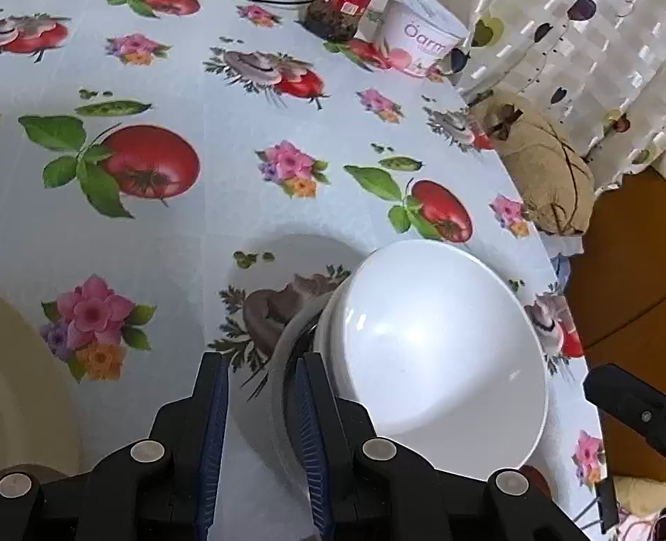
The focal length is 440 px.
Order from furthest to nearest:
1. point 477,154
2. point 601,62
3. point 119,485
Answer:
point 601,62 > point 477,154 > point 119,485

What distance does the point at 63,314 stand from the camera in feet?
0.613

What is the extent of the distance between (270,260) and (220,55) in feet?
0.721

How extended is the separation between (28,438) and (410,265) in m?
0.176

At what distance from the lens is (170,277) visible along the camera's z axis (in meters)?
0.226

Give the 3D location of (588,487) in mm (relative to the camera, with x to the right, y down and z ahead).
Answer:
(230, 184, 298)

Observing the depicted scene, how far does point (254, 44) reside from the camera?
0.393 metres

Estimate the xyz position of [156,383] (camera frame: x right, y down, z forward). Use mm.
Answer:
(-84, 56, 195)

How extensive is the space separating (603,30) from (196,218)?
87.8 centimetres

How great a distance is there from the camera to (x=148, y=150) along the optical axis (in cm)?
26.3

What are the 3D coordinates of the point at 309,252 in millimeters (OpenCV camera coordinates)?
(-15, -12, 282)

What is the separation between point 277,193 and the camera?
11.59 inches

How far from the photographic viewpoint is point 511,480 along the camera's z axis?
7.3cm

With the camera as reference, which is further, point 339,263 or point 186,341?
point 339,263

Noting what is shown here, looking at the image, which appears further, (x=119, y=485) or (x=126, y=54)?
(x=126, y=54)

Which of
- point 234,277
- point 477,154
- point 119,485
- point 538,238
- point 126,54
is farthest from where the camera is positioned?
point 477,154

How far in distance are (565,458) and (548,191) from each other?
476 mm

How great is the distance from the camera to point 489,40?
0.636 meters

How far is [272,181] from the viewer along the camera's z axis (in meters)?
0.299

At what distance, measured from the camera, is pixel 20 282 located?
182mm

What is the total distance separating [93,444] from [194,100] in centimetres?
25.5

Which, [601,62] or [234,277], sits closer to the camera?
[234,277]

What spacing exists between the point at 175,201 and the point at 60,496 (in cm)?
21.4
